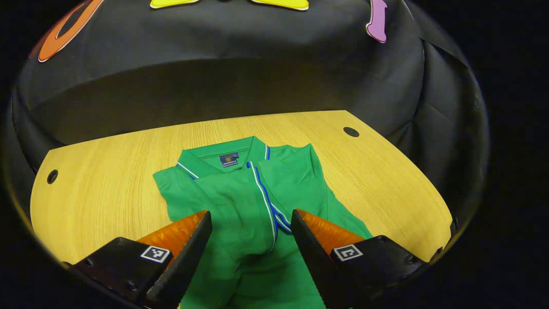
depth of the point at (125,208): 16.3 centimetres
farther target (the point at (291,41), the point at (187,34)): the point at (291,41)
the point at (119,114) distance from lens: 22.7 centimetres
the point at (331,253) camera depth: 7.3 centimetres
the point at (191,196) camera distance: 21.0 centimetres
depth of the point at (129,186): 19.7 centimetres
